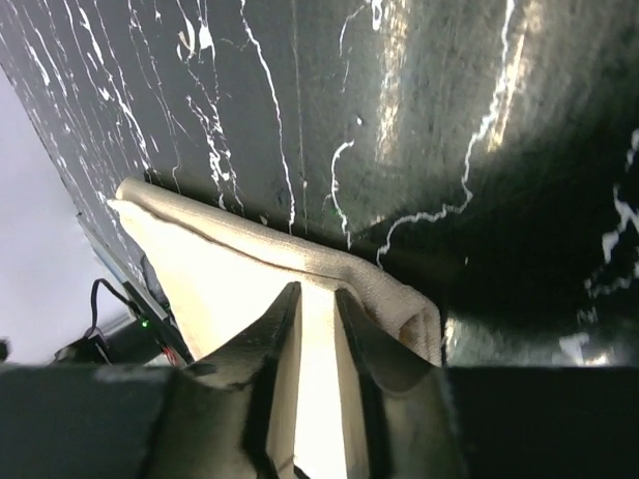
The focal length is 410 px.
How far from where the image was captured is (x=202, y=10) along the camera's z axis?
0.443ft

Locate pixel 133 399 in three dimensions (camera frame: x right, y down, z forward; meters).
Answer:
(-0.015, 0.013, 0.032)

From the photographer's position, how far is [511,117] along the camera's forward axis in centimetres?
7.7

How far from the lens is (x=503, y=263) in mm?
95

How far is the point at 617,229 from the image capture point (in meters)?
0.073

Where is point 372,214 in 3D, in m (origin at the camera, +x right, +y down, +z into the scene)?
(0.016, -0.007, 0.122)

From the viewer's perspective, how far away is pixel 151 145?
0.238 meters

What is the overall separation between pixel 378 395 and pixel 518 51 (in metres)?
0.064

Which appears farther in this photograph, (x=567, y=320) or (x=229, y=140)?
(x=229, y=140)

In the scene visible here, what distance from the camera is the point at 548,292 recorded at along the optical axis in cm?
9.0

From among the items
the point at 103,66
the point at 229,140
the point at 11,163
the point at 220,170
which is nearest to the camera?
the point at 229,140

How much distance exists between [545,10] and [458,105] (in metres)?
0.022

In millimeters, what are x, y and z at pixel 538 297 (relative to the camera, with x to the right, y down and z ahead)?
(50, 13, 92)

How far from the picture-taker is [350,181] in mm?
122

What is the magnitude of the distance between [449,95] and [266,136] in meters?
0.075

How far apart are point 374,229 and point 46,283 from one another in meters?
0.840

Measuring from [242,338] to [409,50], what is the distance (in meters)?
0.073

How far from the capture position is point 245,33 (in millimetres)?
124

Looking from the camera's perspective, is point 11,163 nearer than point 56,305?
Yes

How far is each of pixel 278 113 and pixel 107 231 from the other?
0.499 m

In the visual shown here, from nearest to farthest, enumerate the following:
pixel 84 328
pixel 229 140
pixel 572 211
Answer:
pixel 572 211 < pixel 229 140 < pixel 84 328

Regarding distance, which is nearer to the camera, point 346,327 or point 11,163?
point 346,327

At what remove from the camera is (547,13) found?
6.5 cm
